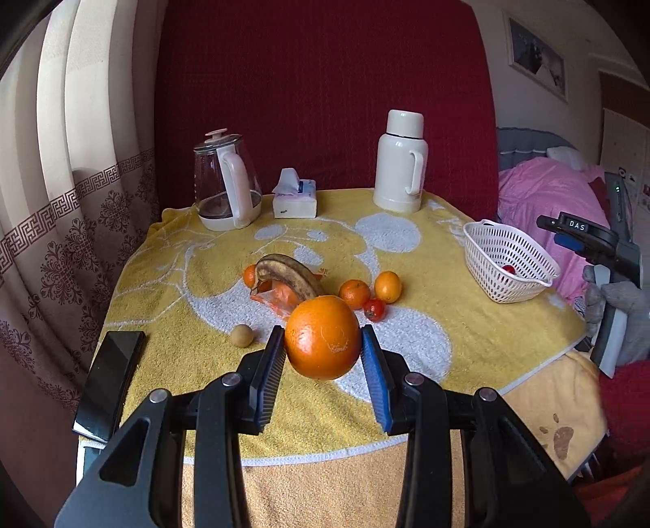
From the camera's viewpoint, the farther of the white perforated basket and the orange plastic wrapper is the white perforated basket.
In this photo, of the small brown round fruit and the tissue box, the more distant one is the tissue box.
As for the white thermos and the small tomato, the farther away is the white thermos.
For the tissue box, the width is nine centimetres.
